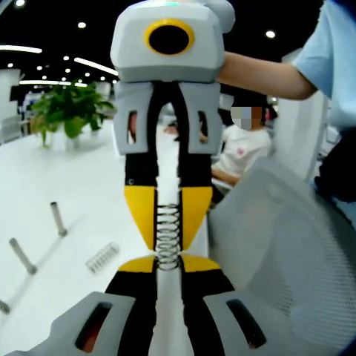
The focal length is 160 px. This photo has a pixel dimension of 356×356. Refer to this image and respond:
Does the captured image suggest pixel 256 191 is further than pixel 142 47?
Yes

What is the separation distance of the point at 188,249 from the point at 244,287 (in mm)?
102

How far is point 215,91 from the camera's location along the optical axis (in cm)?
10.9

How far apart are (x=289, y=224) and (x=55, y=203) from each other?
310 millimetres

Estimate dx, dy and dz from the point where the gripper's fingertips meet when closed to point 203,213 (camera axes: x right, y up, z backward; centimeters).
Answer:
(2.3, 3.8, 1.2)

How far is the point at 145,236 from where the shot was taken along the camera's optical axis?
0.327 ft

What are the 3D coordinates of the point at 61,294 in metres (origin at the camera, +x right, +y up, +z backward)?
(-0.127, -0.132, -0.103)

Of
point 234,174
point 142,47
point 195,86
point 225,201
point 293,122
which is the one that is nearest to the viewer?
point 142,47

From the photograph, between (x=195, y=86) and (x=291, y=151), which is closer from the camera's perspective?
(x=195, y=86)

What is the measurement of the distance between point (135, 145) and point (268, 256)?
19.6 cm

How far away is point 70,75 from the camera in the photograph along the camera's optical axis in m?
3.54

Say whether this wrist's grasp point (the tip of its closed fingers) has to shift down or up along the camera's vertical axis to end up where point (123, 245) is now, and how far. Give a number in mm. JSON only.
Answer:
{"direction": "down", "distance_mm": 37}

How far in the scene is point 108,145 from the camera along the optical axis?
655 millimetres

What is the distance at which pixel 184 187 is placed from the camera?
103 millimetres

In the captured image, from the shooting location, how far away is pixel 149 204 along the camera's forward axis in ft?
0.33

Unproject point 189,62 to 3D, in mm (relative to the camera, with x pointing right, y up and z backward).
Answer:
(9, 77, -85)

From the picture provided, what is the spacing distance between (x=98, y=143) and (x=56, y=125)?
0.781 feet

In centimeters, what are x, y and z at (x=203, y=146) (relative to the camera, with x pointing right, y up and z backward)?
(1.8, 2.2, -10.6)

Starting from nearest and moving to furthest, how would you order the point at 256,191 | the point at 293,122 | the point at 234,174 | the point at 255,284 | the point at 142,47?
1. the point at 142,47
2. the point at 255,284
3. the point at 256,191
4. the point at 234,174
5. the point at 293,122

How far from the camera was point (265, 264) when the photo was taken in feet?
0.50

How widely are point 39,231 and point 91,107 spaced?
0.50 m

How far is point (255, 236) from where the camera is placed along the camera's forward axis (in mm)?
190

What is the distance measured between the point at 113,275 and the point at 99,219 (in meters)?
0.11

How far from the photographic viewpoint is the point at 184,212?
0.10 m

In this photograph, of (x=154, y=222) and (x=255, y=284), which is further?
(x=255, y=284)

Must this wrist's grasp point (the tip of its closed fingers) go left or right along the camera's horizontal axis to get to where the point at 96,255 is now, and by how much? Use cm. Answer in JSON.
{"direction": "left", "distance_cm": 9.9}

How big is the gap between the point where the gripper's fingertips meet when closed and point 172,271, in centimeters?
8.9
